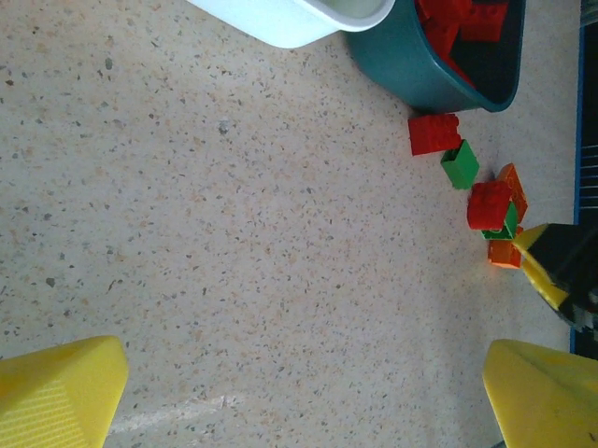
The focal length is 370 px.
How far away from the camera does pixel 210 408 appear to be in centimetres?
20.5

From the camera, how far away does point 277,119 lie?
0.234 meters

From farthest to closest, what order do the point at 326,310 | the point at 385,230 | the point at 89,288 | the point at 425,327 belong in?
1. the point at 425,327
2. the point at 385,230
3. the point at 326,310
4. the point at 89,288

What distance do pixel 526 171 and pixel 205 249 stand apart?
461 mm

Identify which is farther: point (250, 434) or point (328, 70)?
point (328, 70)

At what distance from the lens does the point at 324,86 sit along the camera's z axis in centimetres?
25.9

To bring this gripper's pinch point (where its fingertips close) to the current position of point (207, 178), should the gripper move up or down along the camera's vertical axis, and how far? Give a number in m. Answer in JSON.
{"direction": "up", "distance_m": 0.059}

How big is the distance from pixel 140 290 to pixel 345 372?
165 millimetres

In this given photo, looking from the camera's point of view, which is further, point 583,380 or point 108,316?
point 108,316

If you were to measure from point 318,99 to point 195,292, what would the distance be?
0.154m

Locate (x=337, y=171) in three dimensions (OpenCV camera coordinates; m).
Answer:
(0.028, -0.038, 0.267)

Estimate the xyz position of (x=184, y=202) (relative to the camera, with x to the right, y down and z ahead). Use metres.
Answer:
(-0.062, -0.012, 0.196)

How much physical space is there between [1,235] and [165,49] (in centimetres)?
11.8

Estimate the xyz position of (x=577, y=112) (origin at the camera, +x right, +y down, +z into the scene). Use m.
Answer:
(0.504, -0.201, 0.650)

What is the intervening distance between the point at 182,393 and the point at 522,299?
0.455 m

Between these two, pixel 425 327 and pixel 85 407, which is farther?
pixel 425 327

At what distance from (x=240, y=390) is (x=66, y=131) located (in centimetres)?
16.7

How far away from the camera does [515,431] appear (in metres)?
0.081

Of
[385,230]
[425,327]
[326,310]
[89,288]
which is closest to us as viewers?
[89,288]

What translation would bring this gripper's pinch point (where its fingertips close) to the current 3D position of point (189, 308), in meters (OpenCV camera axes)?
(-0.061, 0.012, 0.105)

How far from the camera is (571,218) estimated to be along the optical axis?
1.969 ft

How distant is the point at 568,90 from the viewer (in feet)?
1.938

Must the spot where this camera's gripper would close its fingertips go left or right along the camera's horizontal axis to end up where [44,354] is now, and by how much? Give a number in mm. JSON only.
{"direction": "left", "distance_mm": 57}

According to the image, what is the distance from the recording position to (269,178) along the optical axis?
23.0cm

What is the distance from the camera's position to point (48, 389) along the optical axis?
2.64 inches

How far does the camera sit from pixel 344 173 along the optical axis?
0.271m

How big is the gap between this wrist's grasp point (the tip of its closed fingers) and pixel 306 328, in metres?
0.160
